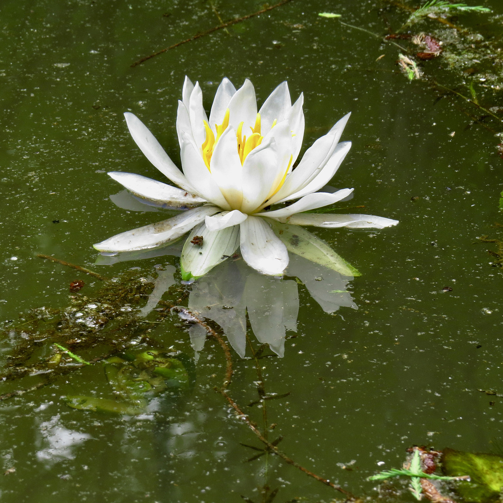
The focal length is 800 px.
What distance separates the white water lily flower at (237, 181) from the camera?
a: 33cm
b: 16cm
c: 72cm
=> a
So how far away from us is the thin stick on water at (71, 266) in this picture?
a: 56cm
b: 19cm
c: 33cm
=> c
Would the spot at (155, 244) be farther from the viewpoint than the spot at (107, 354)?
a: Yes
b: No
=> a
